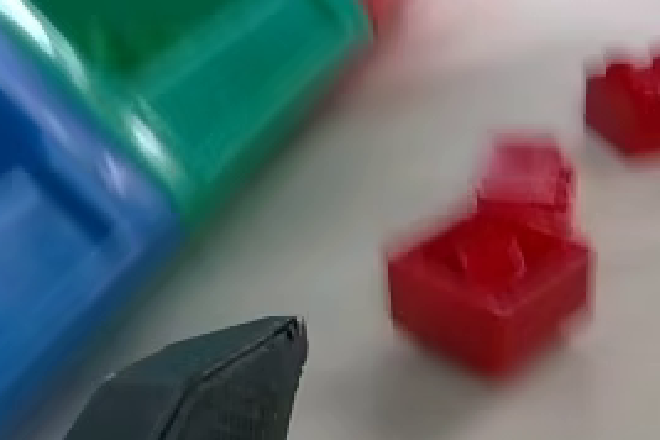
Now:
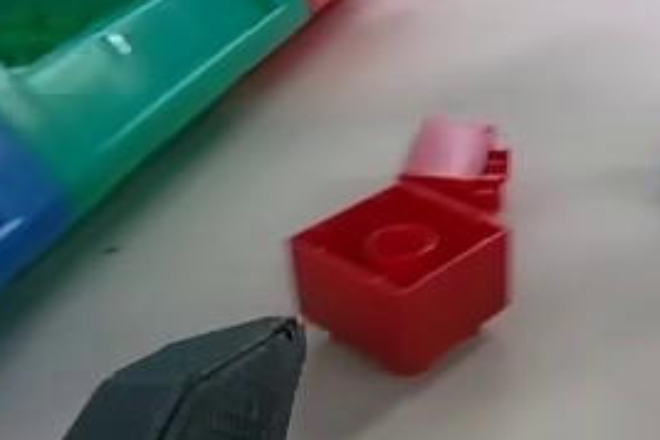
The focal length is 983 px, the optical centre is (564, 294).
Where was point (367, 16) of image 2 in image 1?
[424, 30]
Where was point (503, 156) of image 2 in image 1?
[569, 176]
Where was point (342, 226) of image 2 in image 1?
[437, 247]
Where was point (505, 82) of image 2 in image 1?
[561, 98]
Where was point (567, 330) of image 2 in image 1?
[646, 339]
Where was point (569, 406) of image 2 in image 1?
[657, 412]
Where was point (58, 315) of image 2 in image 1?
[159, 326]
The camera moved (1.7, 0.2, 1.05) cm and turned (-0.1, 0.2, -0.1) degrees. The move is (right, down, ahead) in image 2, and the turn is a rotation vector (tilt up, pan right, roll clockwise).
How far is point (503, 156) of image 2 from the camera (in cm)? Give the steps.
In image 1: (569, 176)
Lens distortion: small
With the camera's turn undone = (569, 176) rotated by (0.1, -0.2, 0.1) degrees = (566, 174)
Disparity in x = 566 − 503 = 63 px
Pixels from centre = 566 − 564 = 2 px
Depth = (focal length × move right − pixels from centre × move ahead) ÷ disparity = (983 × 1.7 − 2 × 1.05) ÷ 63 = (1671.1 − 2.1) ÷ 63 = 1669 ÷ 63 = 26.5 cm
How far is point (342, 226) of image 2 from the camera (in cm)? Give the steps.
In image 1: (437, 247)
Lens distortion: small
With the camera's turn undone = (437, 247) rotated by (0.1, -0.2, 0.1) degrees = (434, 245)
Disparity in x = 434 − 342 = 92 px
Pixels from centre = 434 − 564 = -130 px
Depth = (focal length × move right − pixels from centre × move ahead) ÷ disparity = (983 × 1.7 − (-130) × 1.05) ÷ 92 = (1671.1 − (-136.5)) ÷ 92 = 1807.6 ÷ 92 = 19.6 cm
